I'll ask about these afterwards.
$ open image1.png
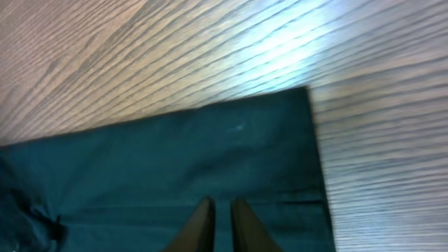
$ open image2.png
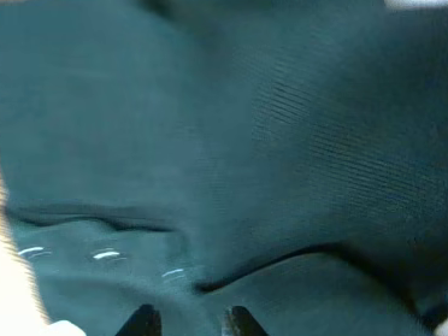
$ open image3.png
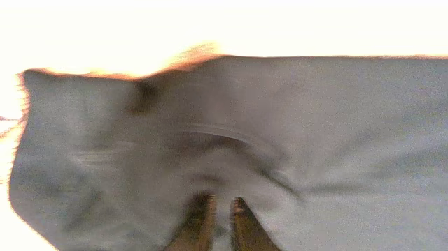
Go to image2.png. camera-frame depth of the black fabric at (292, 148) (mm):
145
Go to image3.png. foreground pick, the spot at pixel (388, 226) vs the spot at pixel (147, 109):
spot at pixel (147, 109)
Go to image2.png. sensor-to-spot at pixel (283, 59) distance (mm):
145
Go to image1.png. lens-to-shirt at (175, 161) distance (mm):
241
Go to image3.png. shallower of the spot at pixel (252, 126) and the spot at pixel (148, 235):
spot at pixel (252, 126)
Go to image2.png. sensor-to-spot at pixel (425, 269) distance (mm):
135
